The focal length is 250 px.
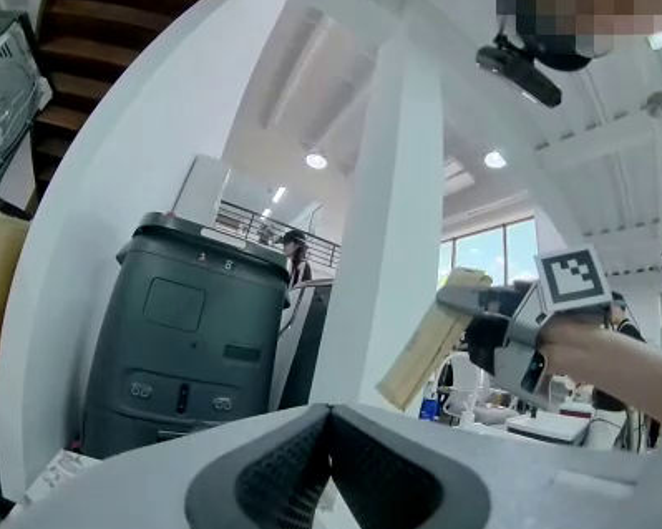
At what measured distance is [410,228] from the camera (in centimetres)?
65.2

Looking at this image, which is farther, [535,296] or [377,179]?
[377,179]

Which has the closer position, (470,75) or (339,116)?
(470,75)

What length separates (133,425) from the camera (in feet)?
1.626

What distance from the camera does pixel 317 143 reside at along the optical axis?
20.451 feet

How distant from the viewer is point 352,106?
5.214 m

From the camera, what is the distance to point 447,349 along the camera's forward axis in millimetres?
281

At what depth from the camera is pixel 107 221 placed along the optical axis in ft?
2.209

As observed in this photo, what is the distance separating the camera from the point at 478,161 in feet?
16.663

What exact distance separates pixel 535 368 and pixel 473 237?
7071 mm

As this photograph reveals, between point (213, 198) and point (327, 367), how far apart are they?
5.088 feet

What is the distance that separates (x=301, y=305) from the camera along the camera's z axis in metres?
1.140

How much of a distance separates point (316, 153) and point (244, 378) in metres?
6.334

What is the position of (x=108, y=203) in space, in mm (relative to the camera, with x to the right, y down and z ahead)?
(-718, -212, 651)

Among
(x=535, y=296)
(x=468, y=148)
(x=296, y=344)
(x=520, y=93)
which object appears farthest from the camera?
(x=468, y=148)

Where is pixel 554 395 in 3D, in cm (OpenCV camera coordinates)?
(22.2, 12.5, 17.9)

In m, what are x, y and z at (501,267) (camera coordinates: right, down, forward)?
(4.062, 0.027, 5.312)

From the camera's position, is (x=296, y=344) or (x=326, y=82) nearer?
(x=296, y=344)

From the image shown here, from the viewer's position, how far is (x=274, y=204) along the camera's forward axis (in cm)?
619.5

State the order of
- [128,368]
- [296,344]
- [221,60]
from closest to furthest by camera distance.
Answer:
1. [128,368]
2. [296,344]
3. [221,60]

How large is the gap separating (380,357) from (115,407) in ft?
2.366

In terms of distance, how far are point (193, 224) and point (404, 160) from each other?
0.616 metres

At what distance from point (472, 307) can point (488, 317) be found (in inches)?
0.85
